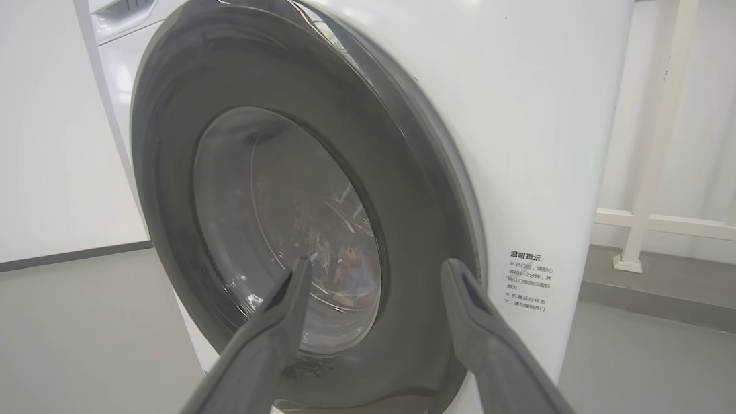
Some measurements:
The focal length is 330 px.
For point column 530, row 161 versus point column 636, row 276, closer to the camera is point column 530, row 161.
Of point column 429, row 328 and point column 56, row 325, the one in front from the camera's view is point column 429, row 328.
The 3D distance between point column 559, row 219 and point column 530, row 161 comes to 0.043 meters.
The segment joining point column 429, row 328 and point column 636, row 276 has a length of 0.995 meters.
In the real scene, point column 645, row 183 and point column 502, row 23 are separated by 1.016 meters, point to point.
